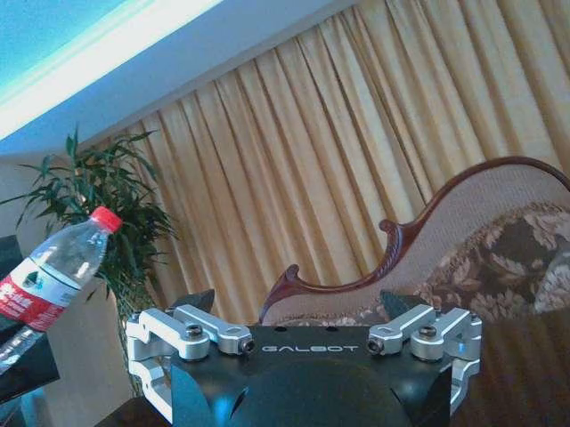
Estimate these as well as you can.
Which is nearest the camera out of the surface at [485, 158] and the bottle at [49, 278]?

The bottle at [49, 278]

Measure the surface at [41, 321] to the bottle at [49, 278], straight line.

0.05 m

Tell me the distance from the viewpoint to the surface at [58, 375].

2.12 m

